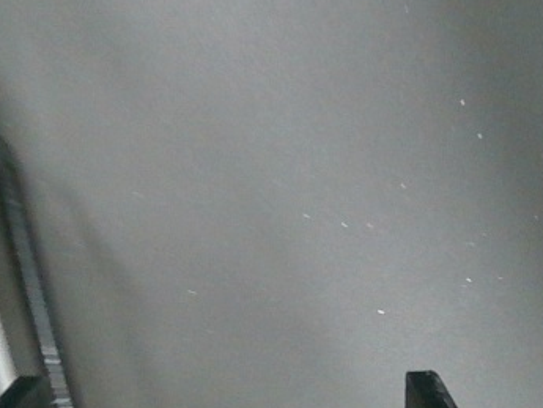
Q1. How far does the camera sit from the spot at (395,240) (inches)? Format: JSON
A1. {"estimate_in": 15}

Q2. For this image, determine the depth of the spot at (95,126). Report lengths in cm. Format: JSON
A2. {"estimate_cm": 35}

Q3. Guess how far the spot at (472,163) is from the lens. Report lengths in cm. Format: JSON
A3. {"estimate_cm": 37}

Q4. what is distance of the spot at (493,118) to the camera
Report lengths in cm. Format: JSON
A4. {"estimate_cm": 36}

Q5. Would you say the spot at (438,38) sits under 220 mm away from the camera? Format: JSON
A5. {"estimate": false}

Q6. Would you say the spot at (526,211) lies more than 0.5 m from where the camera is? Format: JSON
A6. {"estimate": false}

